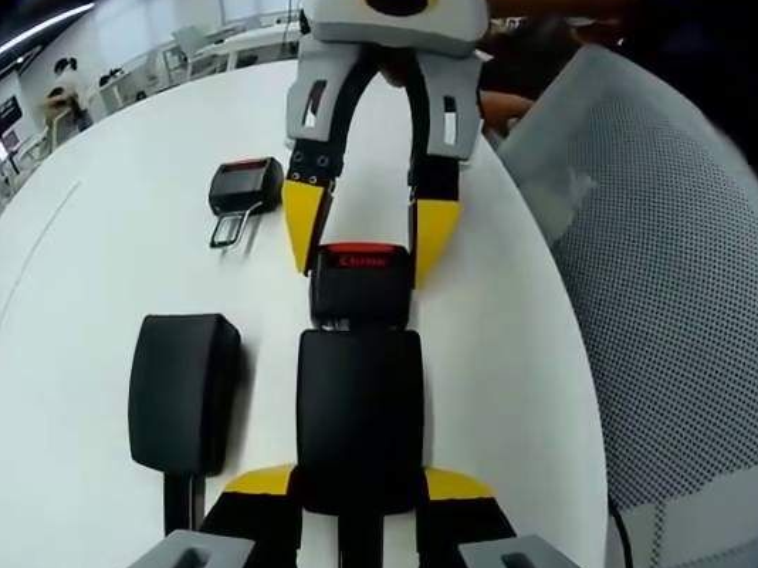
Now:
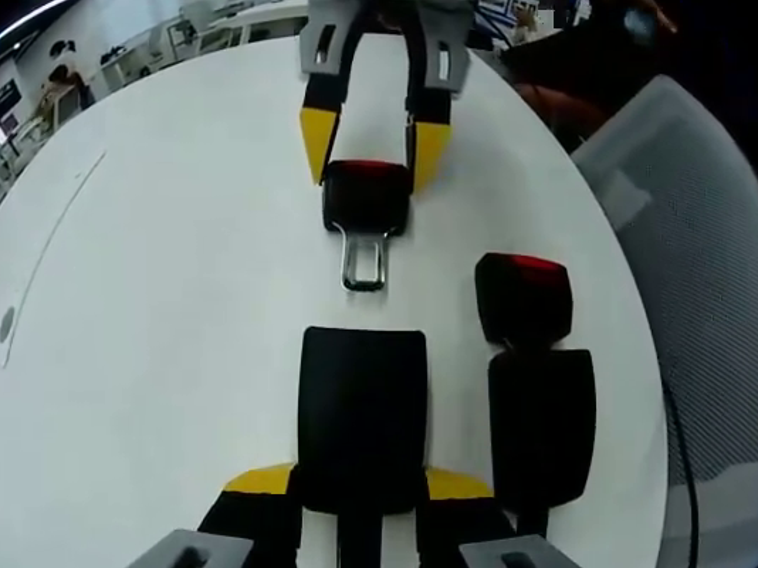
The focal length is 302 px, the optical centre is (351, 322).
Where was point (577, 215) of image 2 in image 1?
[483, 199]
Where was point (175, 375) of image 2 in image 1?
[92, 346]
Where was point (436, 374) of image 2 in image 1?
[270, 347]
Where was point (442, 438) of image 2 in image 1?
[267, 406]
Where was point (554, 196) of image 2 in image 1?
hidden
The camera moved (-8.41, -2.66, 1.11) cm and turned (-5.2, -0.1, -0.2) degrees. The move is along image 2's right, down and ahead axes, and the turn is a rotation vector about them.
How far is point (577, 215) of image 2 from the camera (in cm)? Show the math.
In image 1: (483, 199)
Lens distortion: too large to triangulate
Depth by eye ≈ 19.2 cm
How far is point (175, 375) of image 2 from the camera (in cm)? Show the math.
In image 1: (92, 346)
Lens distortion: too large to triangulate
Depth by eye ≈ 14.2 cm
